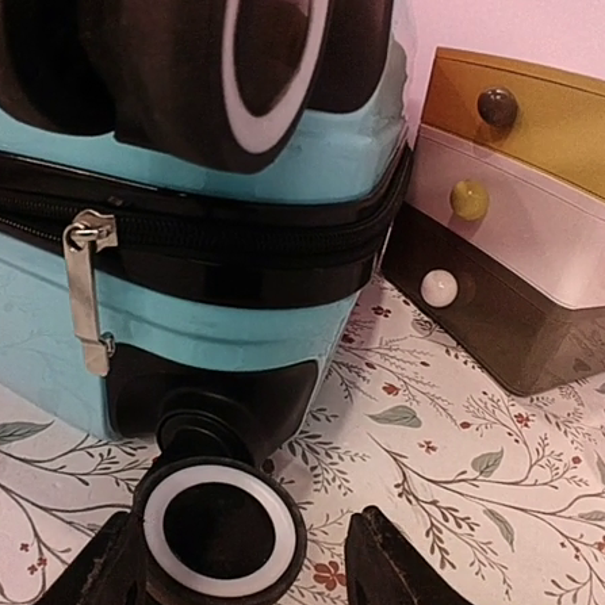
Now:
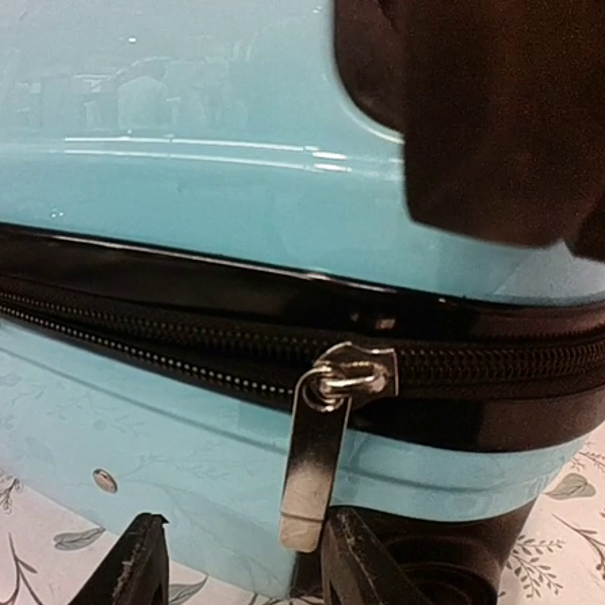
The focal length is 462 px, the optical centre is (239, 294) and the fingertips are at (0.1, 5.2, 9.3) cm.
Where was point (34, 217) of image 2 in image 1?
out of view
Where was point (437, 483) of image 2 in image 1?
[174, 327]
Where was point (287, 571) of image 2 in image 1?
[99, 400]
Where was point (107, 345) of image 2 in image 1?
out of view
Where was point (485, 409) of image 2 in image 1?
[188, 267]
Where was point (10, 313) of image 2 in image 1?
out of view
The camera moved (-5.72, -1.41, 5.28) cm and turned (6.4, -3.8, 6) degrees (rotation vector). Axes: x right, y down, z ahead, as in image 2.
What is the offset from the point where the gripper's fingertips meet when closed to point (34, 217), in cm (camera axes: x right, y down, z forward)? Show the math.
Same point in image 1: out of view, so can't triangulate
Depth ≈ 10.3 cm
Right of the camera ≈ -4.9 cm
Down from the camera ≈ -1.9 cm
Offset = (right, down, depth) - fingertips = (-4.9, -1.9, 10.3) - (0.1, 5.2, 9.3) = (-5.0, -7.1, 1.0) cm
Between the fingers? no
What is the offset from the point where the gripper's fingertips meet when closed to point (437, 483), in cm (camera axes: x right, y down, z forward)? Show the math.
Same point in image 1: (174, 327)
Lens distortion: too large to triangulate
Depth ≈ 8.8 cm
Right of the camera ≈ 4.3 cm
Down from the camera ≈ 4.1 cm
Offset = (right, down, depth) - fingertips = (4.3, 4.1, 8.8) - (0.1, 5.2, 9.3) = (4.2, -1.1, -0.5) cm
Between the fingers? maybe
